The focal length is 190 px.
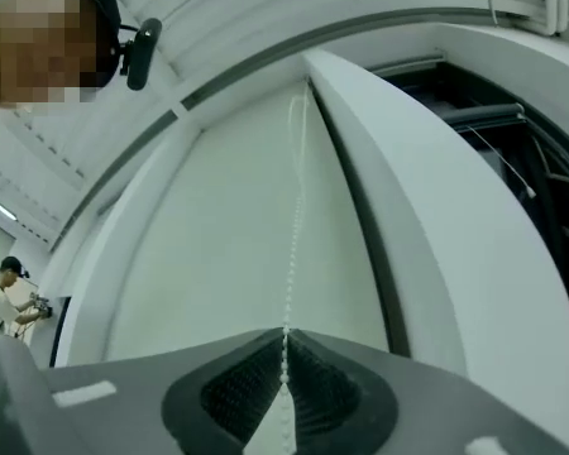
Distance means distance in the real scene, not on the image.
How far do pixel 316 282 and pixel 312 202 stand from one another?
0.17 meters

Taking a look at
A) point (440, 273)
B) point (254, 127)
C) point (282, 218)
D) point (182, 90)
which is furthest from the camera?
point (182, 90)

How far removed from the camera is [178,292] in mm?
386

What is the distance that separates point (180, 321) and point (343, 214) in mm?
387

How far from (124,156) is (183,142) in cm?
95.1

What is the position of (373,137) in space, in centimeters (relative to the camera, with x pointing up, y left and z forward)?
(10.3, -9.9, 19.2)

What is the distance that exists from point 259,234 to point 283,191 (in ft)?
0.39

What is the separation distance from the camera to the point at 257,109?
91.1 cm

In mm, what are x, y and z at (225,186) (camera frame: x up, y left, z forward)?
(125, 177, 558)

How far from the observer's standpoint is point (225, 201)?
50.9 centimetres

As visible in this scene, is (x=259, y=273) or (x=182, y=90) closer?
(x=259, y=273)

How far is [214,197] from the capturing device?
0.55 meters

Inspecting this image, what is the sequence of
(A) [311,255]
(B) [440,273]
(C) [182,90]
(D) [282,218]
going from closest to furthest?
(B) [440,273] → (A) [311,255] → (D) [282,218] → (C) [182,90]

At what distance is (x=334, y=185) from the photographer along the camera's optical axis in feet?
1.25

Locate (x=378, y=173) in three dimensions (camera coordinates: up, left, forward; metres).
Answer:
(0.065, -0.111, 0.209)

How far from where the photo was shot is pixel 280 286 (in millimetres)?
299

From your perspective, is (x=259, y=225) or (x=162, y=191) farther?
(x=162, y=191)

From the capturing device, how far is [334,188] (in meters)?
0.38

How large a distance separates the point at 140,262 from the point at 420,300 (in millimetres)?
728

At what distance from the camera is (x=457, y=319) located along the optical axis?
0.257ft

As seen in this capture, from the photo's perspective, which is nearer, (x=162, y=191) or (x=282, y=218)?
(x=282, y=218)

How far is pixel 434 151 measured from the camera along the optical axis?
147 mm

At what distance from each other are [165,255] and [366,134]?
22.09 inches
